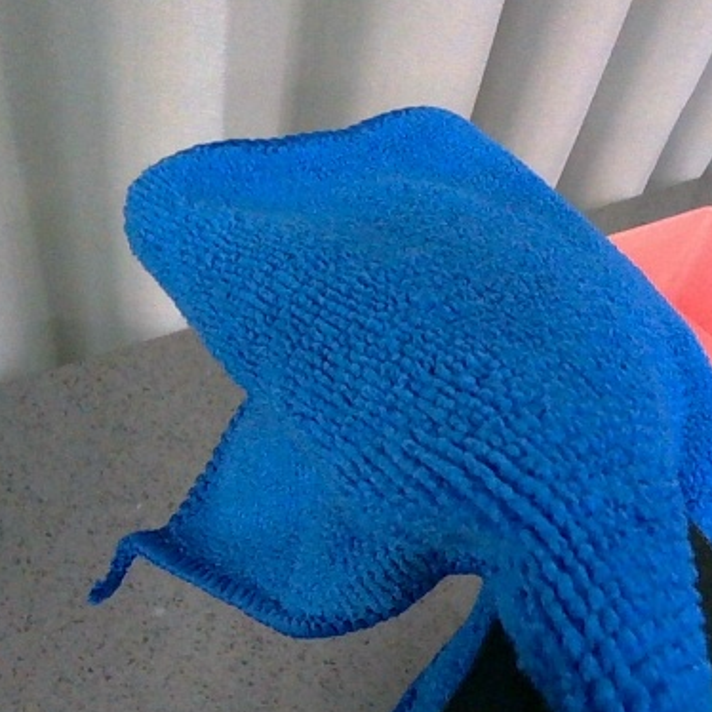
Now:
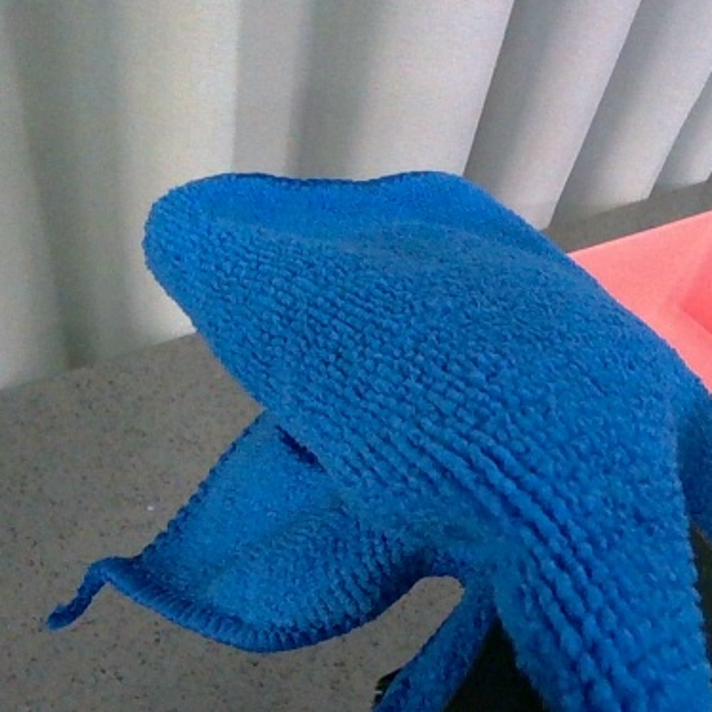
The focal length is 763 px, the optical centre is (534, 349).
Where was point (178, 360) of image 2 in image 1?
[167, 357]
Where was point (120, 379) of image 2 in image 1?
[109, 376]
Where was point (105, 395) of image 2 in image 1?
[94, 391]
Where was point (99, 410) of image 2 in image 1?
[88, 407]
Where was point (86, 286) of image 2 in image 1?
[74, 282]
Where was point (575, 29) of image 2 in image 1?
[569, 24]
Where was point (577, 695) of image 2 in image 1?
on the gripper
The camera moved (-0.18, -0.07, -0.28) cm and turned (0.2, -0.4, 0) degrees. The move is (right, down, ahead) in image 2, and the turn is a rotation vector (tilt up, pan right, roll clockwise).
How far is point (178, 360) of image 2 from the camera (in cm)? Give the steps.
In image 1: (167, 357)
Lens distortion: small
With the camera's turn undone = (167, 357) rotated by (-0.2, 0.4, 0) degrees = (174, 360)
Parallax in x = 174 − 178 = -4 px, too small to triangulate
Depth ≈ 52.2 cm
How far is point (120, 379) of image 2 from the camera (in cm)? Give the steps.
In image 1: (109, 376)
Lens distortion: small
With the camera's turn undone = (109, 376) rotated by (-0.2, 0.4, 0) degrees = (116, 379)
Parallax in x = 116 − 120 = -4 px, too small to triangulate
Depth ≈ 49.2 cm
